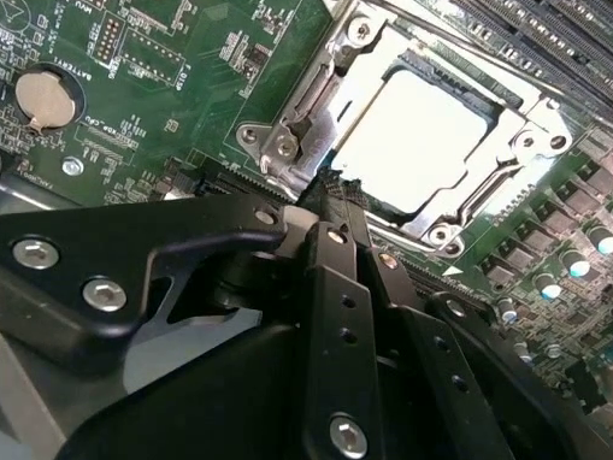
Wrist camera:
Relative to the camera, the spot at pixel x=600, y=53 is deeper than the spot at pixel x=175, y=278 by 6.0 cm.
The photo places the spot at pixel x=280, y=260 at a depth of 11.0 cm.
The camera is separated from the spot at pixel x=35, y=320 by 6.5 cm.
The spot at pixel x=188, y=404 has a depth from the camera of 6.4 cm.
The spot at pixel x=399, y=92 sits 15.3 cm from the camera.
